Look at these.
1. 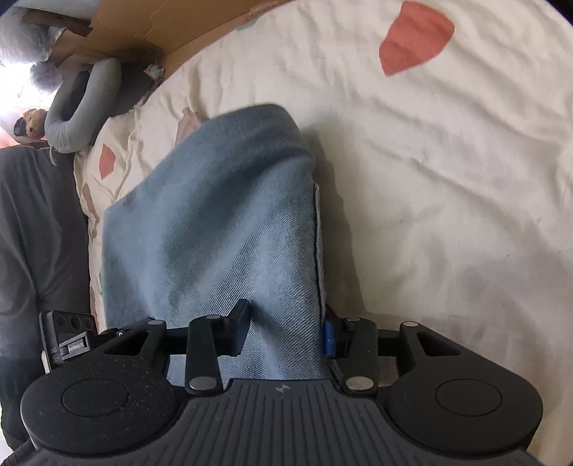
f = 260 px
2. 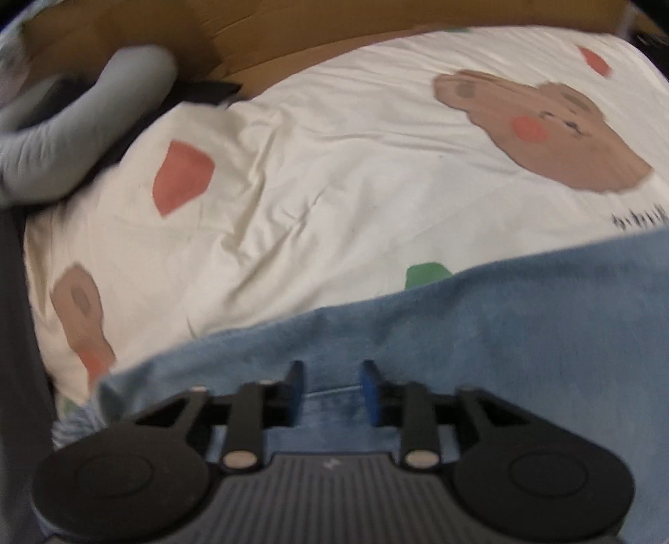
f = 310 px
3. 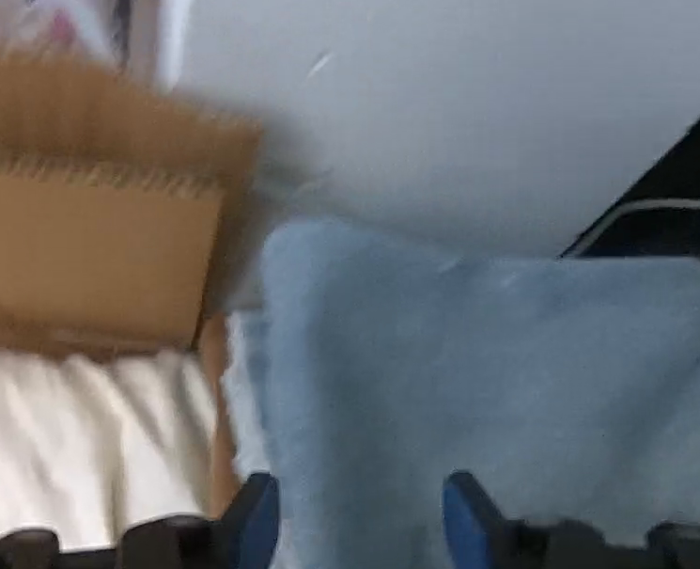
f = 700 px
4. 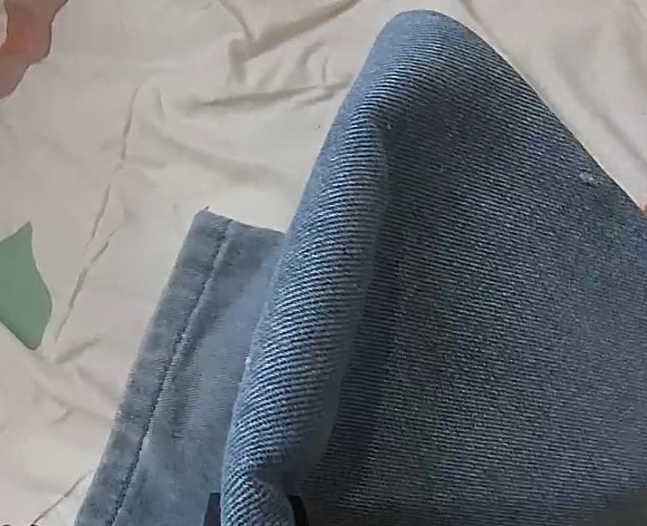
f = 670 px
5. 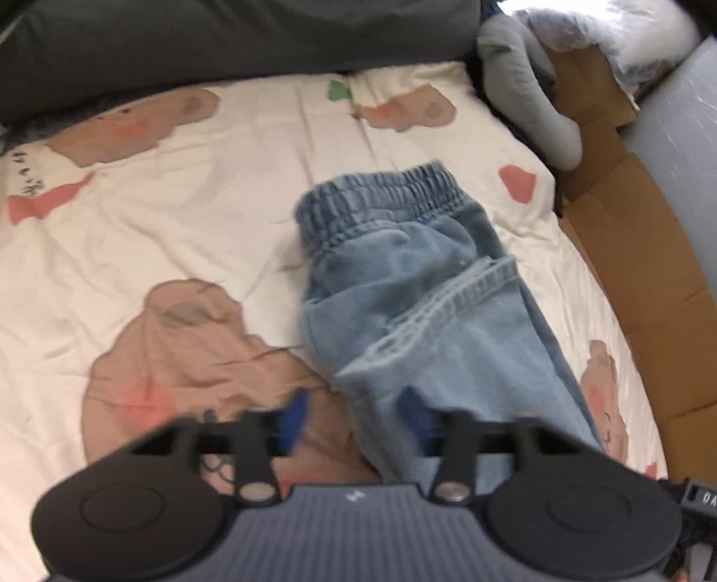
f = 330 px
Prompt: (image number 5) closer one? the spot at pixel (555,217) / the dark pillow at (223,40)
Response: dark pillow at (223,40)

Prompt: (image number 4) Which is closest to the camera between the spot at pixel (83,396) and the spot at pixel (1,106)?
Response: spot at pixel (83,396)

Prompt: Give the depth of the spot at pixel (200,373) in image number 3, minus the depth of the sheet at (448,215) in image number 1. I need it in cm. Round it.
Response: 26

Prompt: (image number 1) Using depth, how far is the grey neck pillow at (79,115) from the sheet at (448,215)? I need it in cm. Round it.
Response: 67

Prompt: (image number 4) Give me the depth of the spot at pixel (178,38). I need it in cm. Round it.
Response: 39

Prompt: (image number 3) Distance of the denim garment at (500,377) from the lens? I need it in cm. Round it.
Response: 27

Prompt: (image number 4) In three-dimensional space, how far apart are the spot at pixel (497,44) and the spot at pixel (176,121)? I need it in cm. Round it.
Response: 18

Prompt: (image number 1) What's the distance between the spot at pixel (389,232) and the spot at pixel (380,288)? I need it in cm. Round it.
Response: 3

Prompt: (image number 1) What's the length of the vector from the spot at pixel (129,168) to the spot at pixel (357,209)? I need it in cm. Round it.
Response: 45

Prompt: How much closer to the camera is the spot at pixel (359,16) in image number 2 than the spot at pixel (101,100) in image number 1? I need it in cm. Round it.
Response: 10

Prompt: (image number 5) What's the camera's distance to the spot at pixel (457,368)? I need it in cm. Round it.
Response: 24

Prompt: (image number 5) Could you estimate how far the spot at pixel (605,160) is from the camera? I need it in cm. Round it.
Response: 49

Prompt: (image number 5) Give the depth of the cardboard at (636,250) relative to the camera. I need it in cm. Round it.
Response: 48

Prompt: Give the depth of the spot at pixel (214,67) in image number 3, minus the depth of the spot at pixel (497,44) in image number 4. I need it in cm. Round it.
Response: -10

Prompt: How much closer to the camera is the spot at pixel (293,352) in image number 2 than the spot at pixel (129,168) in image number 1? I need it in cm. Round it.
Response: 25

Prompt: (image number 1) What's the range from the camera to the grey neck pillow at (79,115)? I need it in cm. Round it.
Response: 42

